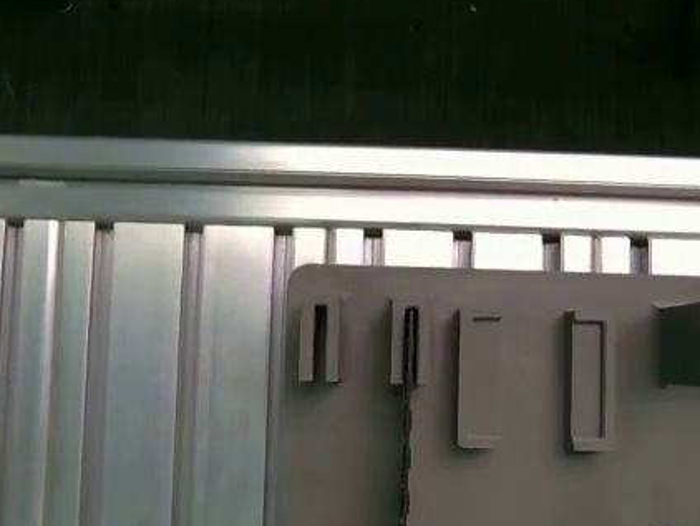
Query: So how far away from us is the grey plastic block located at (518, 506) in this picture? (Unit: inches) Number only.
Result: 10.6
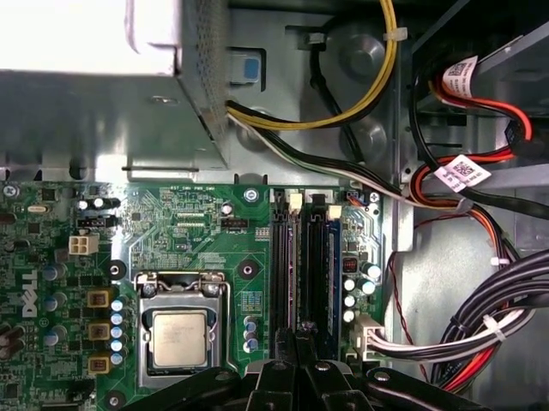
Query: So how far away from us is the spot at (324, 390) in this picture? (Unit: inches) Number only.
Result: 3.4
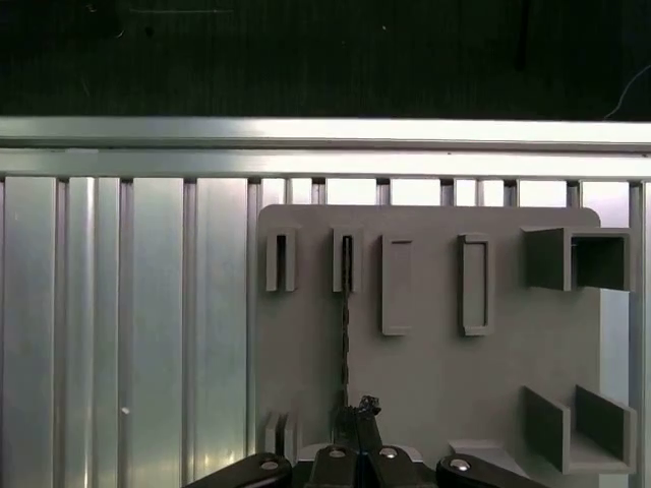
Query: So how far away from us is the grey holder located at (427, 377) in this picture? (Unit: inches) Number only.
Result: 9.5
